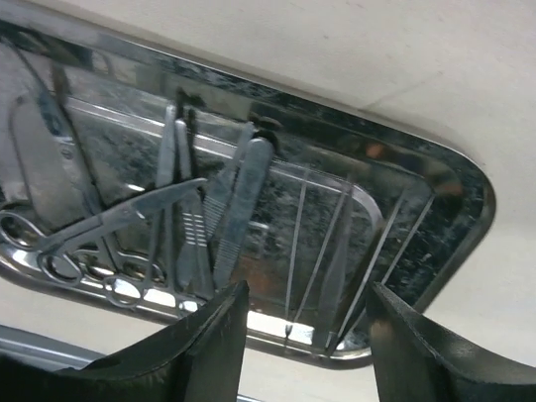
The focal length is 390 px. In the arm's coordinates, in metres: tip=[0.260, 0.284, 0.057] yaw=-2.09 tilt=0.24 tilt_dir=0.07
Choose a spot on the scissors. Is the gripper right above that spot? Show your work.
Scissors: at (54, 116)
Spot straight below the gripper: (319, 227)
Gap right in the image ≈ -0.112 m
Gap up in the image ≈ 0.048 m
Image right, in the arm's axes = (cos(yaw), sin(yaw)) = (cos(-2.09), sin(-2.09)) = (-0.496, -0.868)
Image up, in the arm's axes = (-sin(yaw), cos(yaw)) = (0.868, -0.496)
Move = gap right * image right + gap up * image up = -0.112 * (-0.496, -0.868) + 0.048 * (0.868, -0.496) = (0.097, 0.073) m
Target = tip + move = (0.260, 0.284) + (0.097, 0.073) = (0.357, 0.357) m
Distance to move = sqrt(0.097^2 + 0.073^2) = 0.121 m
Lined up (within 0.02 m)? 0.121 >= 0.02, so no
